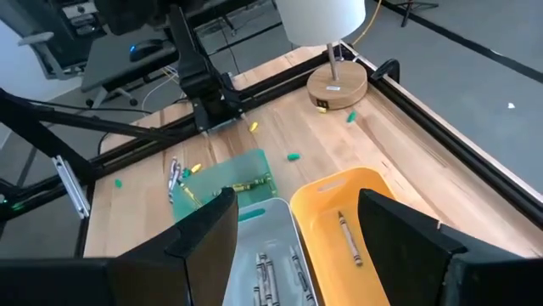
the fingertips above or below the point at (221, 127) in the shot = below
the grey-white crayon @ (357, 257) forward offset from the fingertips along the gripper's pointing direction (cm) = 23
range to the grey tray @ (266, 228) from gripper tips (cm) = 37
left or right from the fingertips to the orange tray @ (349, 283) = right
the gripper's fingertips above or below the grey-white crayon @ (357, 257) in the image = above
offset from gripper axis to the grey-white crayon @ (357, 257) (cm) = right 11; down 23
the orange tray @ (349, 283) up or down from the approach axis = down
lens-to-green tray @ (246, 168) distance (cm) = 54
